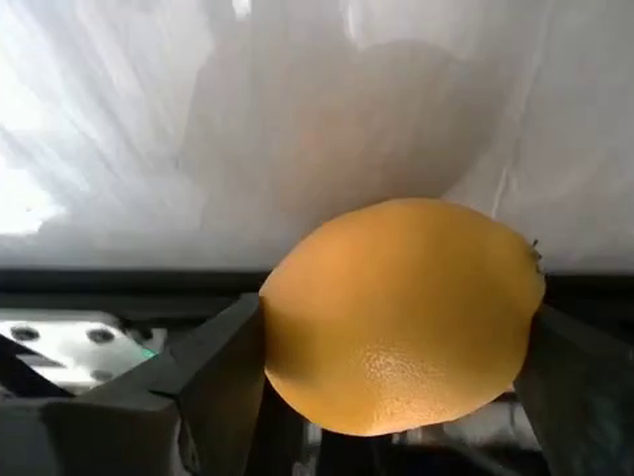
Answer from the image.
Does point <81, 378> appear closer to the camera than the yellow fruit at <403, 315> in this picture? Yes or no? no
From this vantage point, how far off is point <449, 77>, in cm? about 9.1 cm
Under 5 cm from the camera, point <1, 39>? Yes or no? no
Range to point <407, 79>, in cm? about 9.3 cm
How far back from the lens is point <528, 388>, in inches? about 3.5 in
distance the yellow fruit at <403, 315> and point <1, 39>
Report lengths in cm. about 10.0 cm
